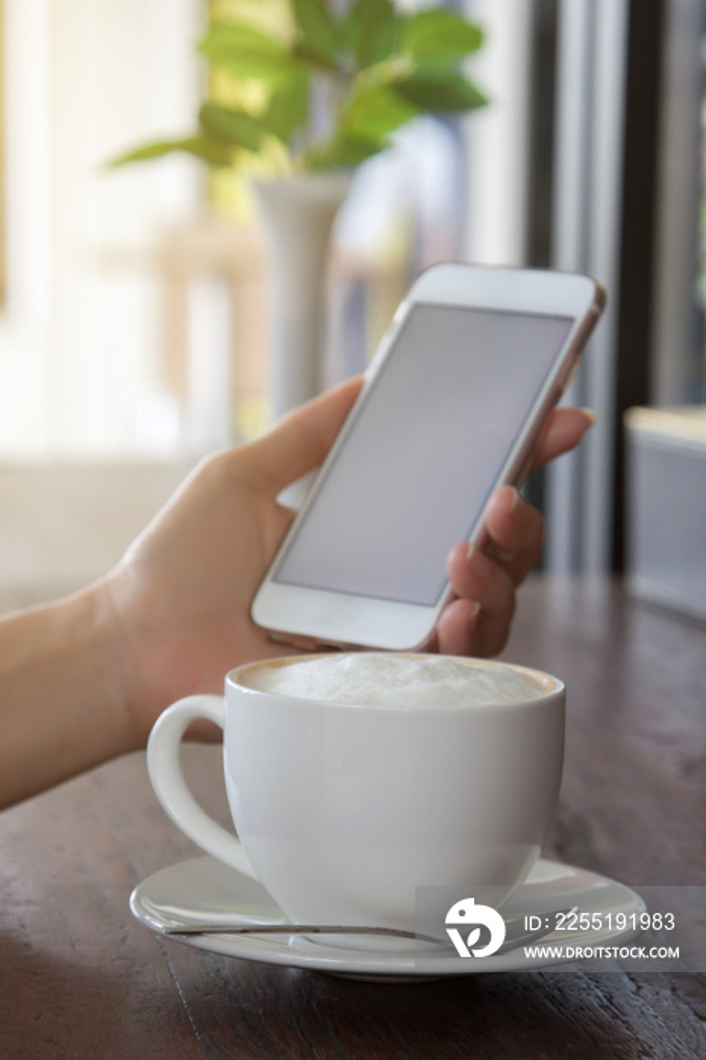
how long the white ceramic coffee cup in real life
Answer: 10.0 cm.
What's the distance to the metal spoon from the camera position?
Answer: 50.2 cm.
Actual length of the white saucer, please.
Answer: 13.2 cm.
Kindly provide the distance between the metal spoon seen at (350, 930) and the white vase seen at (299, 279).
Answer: 81.9 cm.
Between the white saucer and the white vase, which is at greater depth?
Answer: The white vase.
